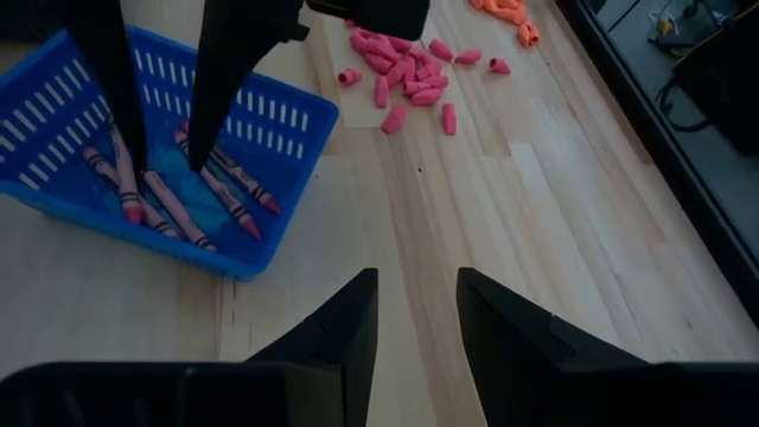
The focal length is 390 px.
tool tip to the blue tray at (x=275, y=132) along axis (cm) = 15.5
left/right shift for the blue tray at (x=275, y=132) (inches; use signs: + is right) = -3.2
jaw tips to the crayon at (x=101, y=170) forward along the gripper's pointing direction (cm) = 12.0
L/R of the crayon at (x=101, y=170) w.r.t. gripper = left
